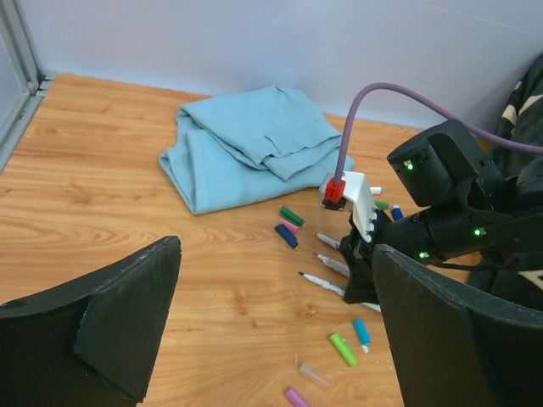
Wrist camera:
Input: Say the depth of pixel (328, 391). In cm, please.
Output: 37.6 cm
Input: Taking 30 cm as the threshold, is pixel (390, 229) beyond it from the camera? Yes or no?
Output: yes
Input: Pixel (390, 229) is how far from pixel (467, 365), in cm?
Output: 29.7 cm
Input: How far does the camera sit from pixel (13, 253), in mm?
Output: 385 mm
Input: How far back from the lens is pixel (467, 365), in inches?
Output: 2.9 in
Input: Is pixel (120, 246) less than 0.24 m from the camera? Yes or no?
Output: no
